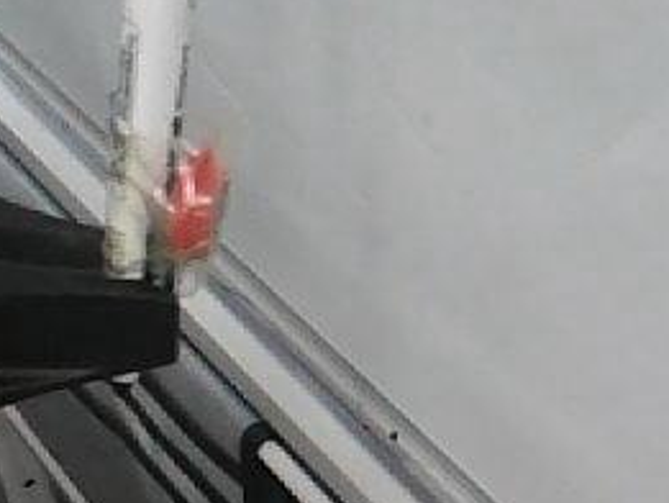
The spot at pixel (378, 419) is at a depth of 421 millimeters.
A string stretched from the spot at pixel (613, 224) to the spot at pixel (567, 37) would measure 42 millimeters.
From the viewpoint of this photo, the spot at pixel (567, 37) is 266 millimeters away.
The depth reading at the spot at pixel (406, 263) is 363 millimeters.
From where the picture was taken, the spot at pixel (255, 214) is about 445 millimeters away.
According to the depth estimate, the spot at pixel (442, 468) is 398 millimeters from the camera.
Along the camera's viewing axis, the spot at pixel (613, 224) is 276 millimeters out.
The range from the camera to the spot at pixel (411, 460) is 408 millimeters.
